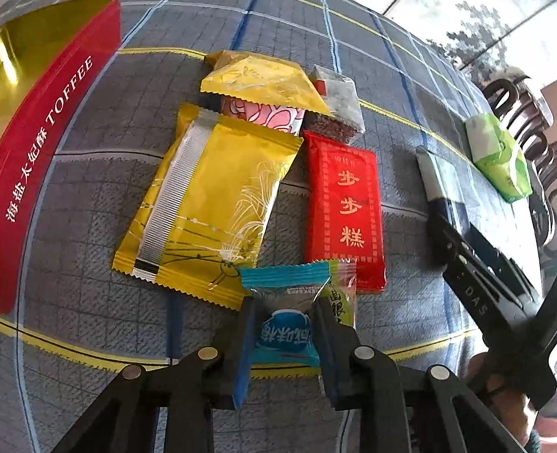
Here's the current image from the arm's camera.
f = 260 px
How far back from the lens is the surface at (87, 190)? Roughly 11.5 cm.
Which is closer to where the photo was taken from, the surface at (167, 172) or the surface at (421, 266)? The nearer one is the surface at (167, 172).
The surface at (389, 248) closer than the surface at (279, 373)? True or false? False.
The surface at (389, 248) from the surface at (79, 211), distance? I get 20.4 cm.
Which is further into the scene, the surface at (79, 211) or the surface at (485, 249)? The surface at (485, 249) lies farther out.
